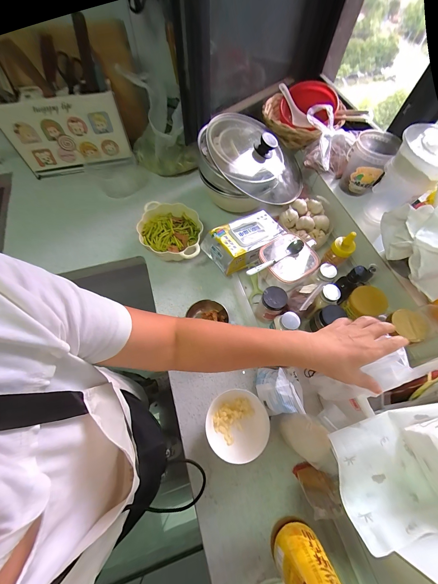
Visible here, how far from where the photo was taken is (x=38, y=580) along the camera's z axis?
0.17 m

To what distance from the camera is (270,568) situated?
1.344 feet

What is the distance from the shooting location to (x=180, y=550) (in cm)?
99.8

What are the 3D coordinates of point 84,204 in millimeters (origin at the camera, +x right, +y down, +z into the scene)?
(-522, -340, 885)

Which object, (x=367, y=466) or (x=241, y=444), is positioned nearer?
(x=367, y=466)

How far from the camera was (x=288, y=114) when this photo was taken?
2.640 feet

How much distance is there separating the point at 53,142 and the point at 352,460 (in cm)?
109.5

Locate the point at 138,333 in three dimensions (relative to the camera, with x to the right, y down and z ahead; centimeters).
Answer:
(-9.8, 5.1, 27.9)

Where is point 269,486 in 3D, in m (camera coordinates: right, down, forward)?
(0.103, 0.397, 0.466)

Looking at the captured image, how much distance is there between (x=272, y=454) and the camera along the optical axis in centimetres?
48.7

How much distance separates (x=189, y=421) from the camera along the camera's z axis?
0.52 meters

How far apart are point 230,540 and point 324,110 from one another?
42.88 inches

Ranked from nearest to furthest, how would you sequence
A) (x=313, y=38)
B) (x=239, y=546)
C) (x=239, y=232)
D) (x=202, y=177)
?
(x=239, y=546)
(x=239, y=232)
(x=202, y=177)
(x=313, y=38)

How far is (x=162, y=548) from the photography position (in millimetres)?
1004

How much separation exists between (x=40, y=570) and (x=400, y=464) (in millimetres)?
447

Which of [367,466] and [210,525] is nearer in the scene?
[367,466]

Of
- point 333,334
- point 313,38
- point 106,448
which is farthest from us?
point 313,38

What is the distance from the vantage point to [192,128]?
2.537 ft

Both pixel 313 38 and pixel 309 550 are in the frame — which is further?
pixel 313 38

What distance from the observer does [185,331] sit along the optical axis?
31.9cm

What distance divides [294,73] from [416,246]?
865 mm

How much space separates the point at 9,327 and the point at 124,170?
0.87 m

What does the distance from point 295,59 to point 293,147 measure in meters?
0.34
